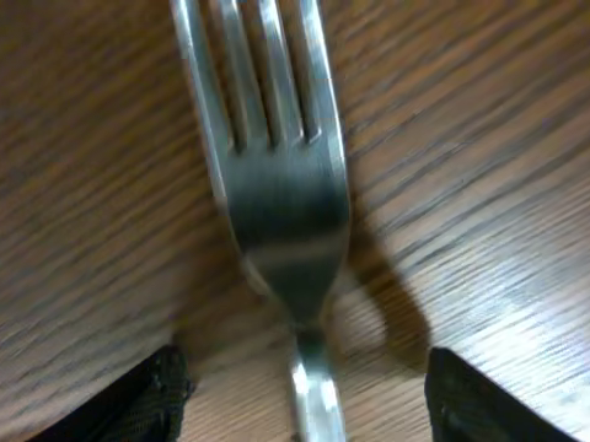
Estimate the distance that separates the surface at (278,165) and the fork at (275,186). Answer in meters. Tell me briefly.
About 0.004m apart.

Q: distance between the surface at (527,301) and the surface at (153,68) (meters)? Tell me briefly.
Around 0.096m, point to point.

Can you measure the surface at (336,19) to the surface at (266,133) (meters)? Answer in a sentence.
I get 0.025m.

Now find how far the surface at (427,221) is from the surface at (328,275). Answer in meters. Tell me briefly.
Somewhere around 0.024m.

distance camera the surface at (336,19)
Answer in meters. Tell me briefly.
Somewhere near 0.074m.

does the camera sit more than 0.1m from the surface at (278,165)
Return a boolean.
False

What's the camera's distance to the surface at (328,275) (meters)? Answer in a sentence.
It's roughly 0.088m from the lens.

